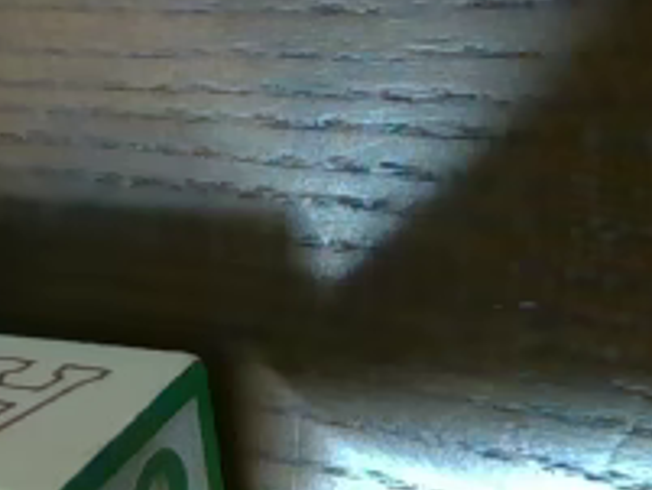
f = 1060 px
What's the spatial distance between the spot at pixel 475,319 and the spot at pixel 111,352? I need it in cm. 3.8 cm
distance camera the spot at pixel 475,319
I need it in cm. 10.0 cm
If I'm looking through this camera, how far away is the spot at pixel 517,225? I need it in cm. 9.6 cm
From this vantage point, how far off is the spot at pixel 264,478? I need it in cm. 11.6 cm
At what distance from the camera does the spot at pixel 326,368 appear? I need it in cm. 10.8 cm
Give me the range from the camera to the spot at pixel 497,309. I need it in cm. 9.9 cm
